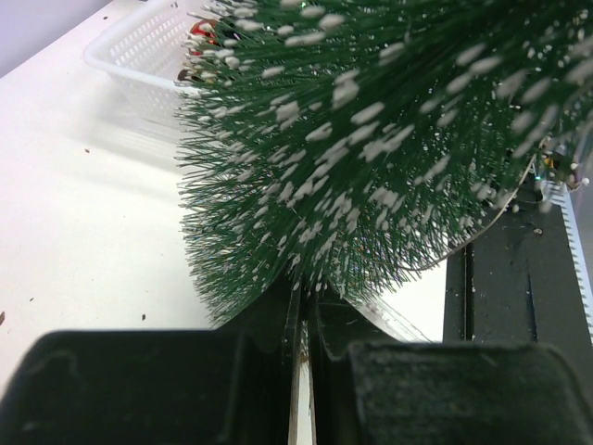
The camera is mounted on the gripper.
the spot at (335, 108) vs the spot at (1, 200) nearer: the spot at (335, 108)
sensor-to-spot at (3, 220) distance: 16.0 inches
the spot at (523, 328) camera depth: 14.1 inches
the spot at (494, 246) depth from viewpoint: 16.5 inches
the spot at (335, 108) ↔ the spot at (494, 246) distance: 16.2 inches
